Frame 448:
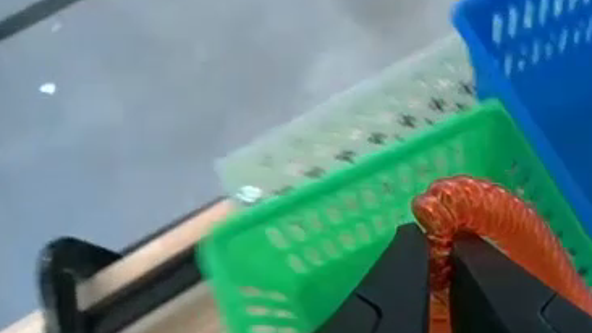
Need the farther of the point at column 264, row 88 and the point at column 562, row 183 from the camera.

The point at column 264, row 88.

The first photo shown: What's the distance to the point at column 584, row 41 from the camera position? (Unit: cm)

21.4 cm.

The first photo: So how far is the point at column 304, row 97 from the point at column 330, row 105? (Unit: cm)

117.8 cm.

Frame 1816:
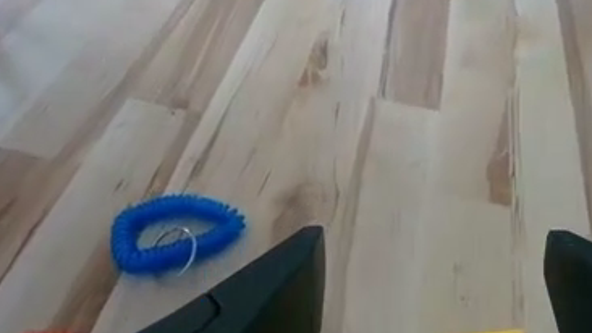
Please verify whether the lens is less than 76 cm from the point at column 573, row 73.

Yes.

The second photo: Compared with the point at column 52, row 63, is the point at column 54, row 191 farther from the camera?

No.

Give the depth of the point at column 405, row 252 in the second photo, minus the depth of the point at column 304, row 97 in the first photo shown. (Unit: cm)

-116.3 cm.

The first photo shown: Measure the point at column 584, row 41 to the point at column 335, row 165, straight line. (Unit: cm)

12.5 cm.

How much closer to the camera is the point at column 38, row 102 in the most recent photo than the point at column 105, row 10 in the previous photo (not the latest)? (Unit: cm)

138.7 cm.

